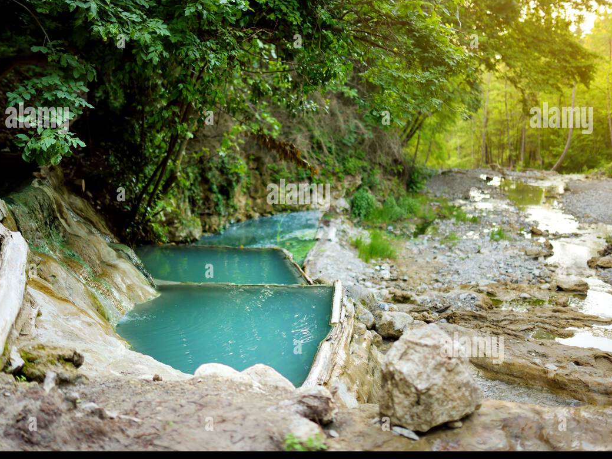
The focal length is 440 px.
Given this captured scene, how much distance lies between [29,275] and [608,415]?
18.0 feet

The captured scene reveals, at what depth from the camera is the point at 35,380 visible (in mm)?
3280

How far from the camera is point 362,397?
16.3ft

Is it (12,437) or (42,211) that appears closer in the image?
(12,437)

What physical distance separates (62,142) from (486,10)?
37.6 feet

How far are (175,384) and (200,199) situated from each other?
11.4 m

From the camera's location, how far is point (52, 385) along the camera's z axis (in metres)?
3.21

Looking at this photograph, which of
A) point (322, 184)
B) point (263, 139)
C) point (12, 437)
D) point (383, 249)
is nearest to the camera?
point (12, 437)

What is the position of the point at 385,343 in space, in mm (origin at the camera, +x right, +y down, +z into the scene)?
(1239, 1795, 6920)

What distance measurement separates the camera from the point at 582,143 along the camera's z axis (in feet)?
131

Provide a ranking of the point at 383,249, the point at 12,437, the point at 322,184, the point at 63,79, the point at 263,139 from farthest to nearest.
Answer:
the point at 322,184 → the point at 383,249 → the point at 263,139 → the point at 63,79 → the point at 12,437

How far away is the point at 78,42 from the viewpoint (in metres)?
5.60

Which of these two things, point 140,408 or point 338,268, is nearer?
point 140,408

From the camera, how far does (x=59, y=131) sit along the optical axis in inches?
187

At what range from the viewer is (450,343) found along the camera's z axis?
318 centimetres

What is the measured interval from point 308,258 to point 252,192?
297 inches

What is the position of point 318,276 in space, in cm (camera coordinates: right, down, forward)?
(26, 103, 970)

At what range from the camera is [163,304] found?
7.06 metres

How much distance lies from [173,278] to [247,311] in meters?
2.80

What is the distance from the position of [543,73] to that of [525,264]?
544cm

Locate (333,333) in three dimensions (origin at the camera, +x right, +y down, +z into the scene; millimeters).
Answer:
(356, 1366, 5757)

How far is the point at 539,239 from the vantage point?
1441 centimetres

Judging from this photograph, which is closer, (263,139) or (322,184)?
(263,139)
